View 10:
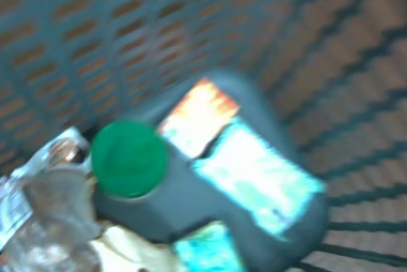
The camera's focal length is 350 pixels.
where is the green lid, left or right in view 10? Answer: Left.
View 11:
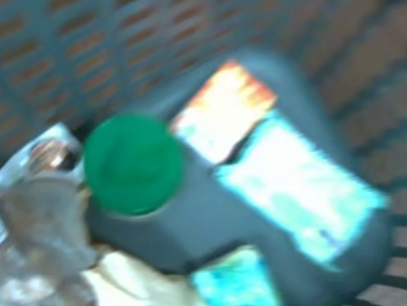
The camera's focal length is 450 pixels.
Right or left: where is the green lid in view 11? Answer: Left.
